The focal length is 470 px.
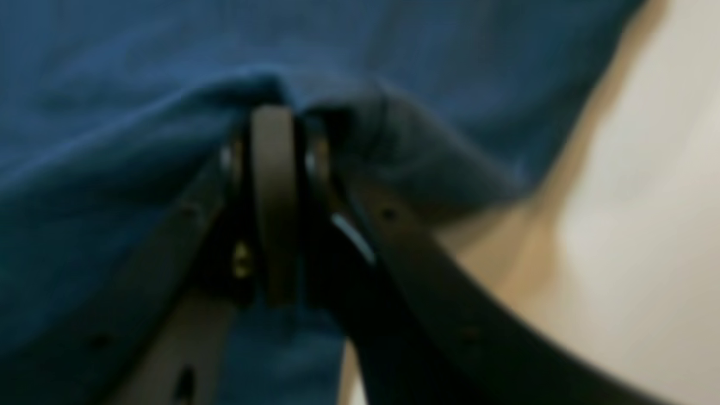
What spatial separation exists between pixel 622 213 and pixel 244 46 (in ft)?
0.493

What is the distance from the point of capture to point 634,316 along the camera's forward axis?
176mm

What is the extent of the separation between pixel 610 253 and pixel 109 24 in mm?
208

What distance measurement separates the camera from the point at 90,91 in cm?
17.4

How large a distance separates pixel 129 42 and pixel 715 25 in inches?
8.53

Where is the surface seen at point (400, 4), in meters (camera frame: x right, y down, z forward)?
(0.015, -0.075, 0.180)

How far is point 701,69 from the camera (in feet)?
0.591

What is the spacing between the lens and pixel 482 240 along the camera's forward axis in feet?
0.574

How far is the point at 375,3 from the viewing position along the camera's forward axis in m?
0.181

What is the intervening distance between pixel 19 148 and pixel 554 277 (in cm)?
20.8

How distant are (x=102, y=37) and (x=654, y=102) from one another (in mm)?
210

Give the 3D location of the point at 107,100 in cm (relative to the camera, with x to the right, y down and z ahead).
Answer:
(-10.0, -4.0, 17.3)

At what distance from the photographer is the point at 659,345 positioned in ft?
0.575

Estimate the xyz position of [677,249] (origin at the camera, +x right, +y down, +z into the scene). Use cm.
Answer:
(10.6, 1.5, 17.7)

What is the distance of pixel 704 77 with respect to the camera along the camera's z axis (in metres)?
0.180

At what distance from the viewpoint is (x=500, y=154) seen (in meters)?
0.173

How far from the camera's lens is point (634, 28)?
0.180m

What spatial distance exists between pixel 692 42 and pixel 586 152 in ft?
0.175
